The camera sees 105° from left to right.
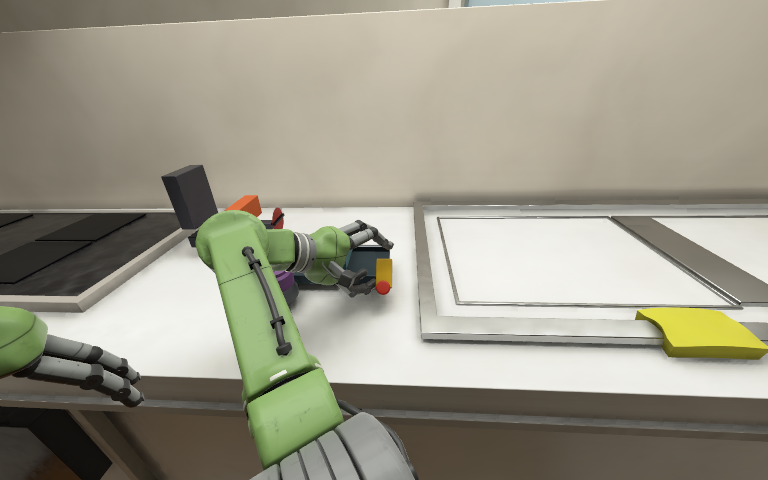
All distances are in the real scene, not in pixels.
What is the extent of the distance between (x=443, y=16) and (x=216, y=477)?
4.029 feet

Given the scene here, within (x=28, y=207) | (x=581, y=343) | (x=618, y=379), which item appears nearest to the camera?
(x=618, y=379)

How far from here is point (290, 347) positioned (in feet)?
0.831

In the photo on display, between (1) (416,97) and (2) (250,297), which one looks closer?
(2) (250,297)

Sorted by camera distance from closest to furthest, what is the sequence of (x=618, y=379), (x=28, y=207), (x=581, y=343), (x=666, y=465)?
(x=618, y=379) → (x=581, y=343) → (x=666, y=465) → (x=28, y=207)

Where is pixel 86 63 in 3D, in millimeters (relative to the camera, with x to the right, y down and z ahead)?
(-852, -505, 848)

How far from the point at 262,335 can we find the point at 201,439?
0.534 m

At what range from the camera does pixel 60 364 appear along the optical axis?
0.277 metres

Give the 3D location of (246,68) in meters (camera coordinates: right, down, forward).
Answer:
(-0.384, -0.479, 0.827)

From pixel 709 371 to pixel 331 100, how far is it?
3.128ft

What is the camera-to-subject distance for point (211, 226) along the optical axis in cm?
35.2

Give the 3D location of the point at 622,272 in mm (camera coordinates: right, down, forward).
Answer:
(510, 69, 632)

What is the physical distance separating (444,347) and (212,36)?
3.169 feet

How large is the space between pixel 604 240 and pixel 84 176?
162.7 cm

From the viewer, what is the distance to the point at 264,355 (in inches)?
9.88

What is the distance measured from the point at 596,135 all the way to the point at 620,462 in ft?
2.604

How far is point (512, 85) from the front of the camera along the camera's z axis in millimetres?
806

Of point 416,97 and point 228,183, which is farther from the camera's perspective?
point 228,183

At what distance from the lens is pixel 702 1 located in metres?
0.699

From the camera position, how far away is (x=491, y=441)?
1.767 feet

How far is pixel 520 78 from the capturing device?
0.797 meters

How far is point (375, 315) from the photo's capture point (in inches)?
21.34

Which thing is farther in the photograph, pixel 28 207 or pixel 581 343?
pixel 28 207
